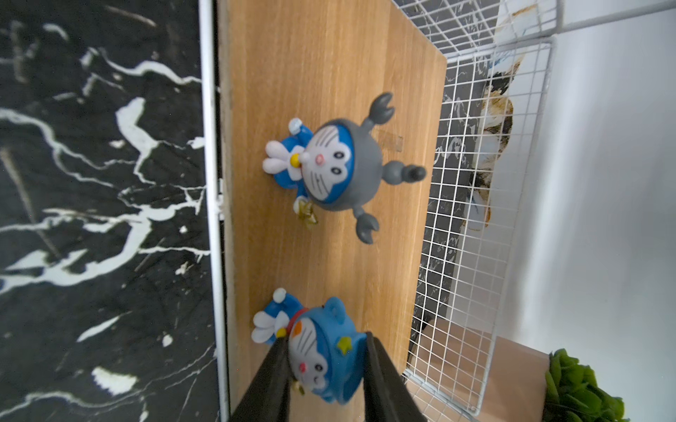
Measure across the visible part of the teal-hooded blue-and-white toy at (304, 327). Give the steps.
True span ~ 4.6 cm
Endpoints: (273, 297), (360, 382)
Apparent span = sqrt((360 - 273)**2 + (382 - 297)**2) = 122 px
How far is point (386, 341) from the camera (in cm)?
21.5
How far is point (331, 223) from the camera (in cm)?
13.0
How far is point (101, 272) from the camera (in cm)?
7.5
